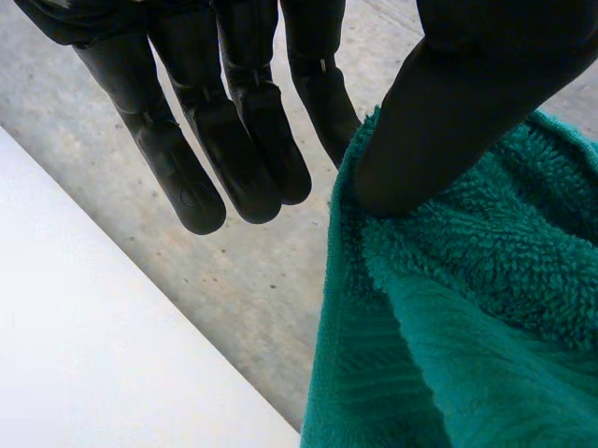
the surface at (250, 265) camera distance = 54.7 centimeters
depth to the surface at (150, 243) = 58.0 centimeters
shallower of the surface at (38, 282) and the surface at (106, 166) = the surface at (38, 282)
